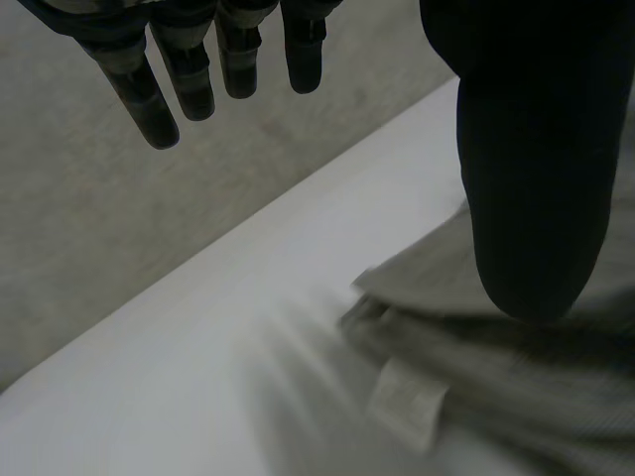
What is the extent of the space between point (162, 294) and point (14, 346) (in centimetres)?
24.1

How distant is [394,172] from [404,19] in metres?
0.413

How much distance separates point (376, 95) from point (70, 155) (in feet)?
1.752

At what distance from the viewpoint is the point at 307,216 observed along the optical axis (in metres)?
0.541

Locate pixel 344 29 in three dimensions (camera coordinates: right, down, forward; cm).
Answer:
(4.8, -38.6, 70.4)

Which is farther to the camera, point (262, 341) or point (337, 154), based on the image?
point (337, 154)

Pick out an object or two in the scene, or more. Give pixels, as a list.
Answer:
- small white label [405, 399]

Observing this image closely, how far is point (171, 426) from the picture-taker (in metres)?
0.292

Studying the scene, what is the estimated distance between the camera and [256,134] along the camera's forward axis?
2.204ft

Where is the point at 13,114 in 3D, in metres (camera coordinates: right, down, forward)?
(-0.418, -0.174, 0.529)

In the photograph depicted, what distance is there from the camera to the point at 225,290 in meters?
0.466

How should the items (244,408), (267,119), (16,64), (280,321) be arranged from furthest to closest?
(267,119), (16,64), (280,321), (244,408)

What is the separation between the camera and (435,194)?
41.1 centimetres

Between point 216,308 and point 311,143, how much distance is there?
394mm

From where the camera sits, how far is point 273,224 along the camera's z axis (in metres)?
0.587

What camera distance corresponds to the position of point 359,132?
2.463ft

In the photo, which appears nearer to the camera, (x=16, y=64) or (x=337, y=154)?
(x=16, y=64)

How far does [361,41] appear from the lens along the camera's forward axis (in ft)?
2.364
